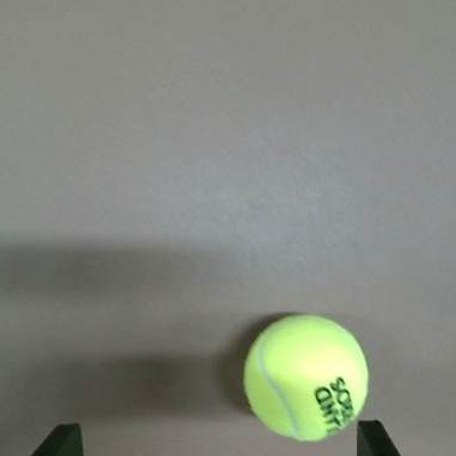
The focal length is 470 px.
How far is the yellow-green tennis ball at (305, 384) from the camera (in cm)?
24.3
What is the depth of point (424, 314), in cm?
30.4
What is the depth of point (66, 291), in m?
0.271
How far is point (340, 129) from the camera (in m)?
0.289
